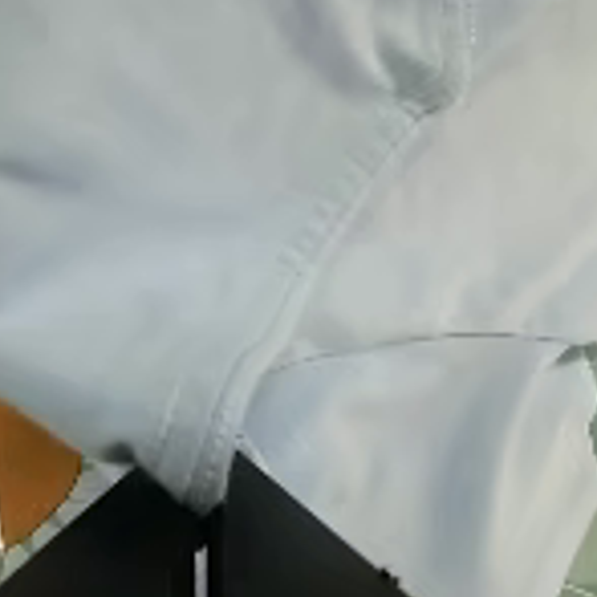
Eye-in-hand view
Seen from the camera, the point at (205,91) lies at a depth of 19.0 centimeters.
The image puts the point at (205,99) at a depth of 19.1 centimeters.
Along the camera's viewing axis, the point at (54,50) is 16.5 centimeters out.
